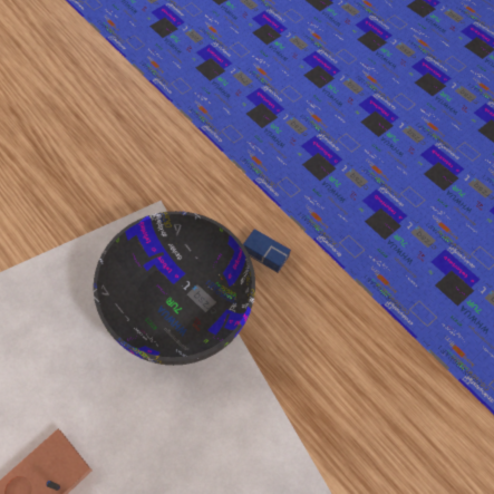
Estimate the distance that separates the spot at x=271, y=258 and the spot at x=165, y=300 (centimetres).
Approx. 13.4 cm
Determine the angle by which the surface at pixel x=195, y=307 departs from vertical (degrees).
Approx. 90°
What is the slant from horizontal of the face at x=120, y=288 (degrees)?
Approx. 50°
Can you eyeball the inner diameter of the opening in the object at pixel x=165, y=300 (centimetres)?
Approx. 16.4 cm
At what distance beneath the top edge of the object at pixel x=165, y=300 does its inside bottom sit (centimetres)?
Approx. 6.6 cm
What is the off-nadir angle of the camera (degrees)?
Approx. 27°
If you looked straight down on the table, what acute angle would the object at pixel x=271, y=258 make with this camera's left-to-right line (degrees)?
Approx. 32°
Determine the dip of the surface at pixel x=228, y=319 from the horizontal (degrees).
Approx. 48°
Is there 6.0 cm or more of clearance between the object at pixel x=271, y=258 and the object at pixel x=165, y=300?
No
